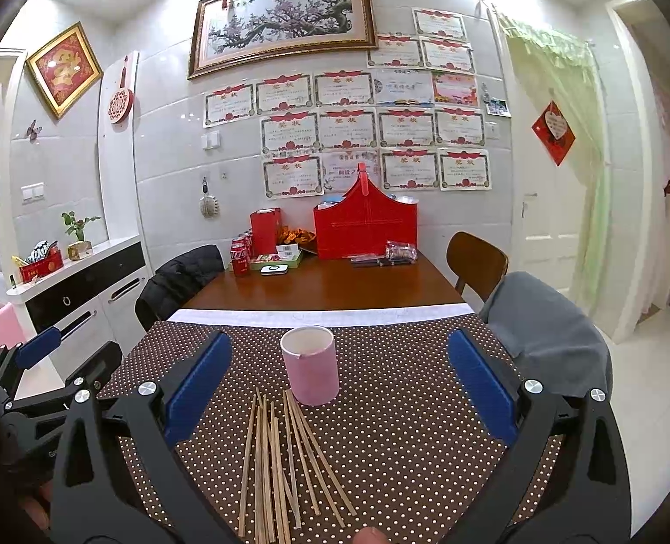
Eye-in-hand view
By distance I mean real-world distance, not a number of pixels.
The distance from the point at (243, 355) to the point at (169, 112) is 133 cm.
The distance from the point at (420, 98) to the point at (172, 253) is 153 cm.
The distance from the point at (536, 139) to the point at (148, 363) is 198 cm.
